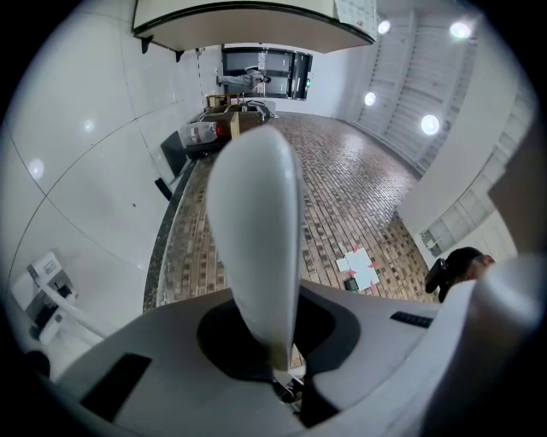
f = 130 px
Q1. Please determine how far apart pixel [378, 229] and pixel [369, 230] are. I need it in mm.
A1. 122

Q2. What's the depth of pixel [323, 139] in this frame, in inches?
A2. 93.4

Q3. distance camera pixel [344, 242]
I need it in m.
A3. 0.921

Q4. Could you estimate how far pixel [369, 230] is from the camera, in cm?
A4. 100.3

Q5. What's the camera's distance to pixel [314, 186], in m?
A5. 1.318

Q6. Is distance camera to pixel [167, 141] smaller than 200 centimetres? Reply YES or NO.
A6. YES

